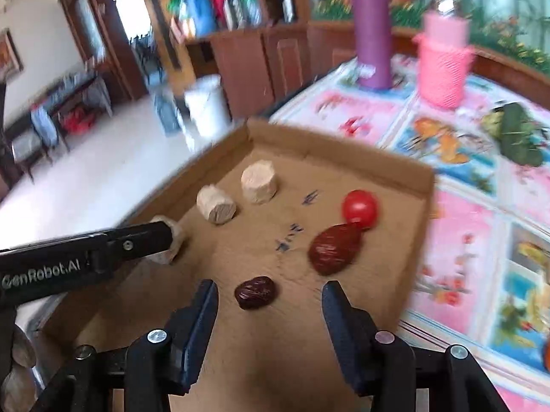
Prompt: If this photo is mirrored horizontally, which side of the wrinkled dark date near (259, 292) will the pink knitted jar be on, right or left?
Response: left

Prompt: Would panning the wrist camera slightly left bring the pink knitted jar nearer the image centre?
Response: no

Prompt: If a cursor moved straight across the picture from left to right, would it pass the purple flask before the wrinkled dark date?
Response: no

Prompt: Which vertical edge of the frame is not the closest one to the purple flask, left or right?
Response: left

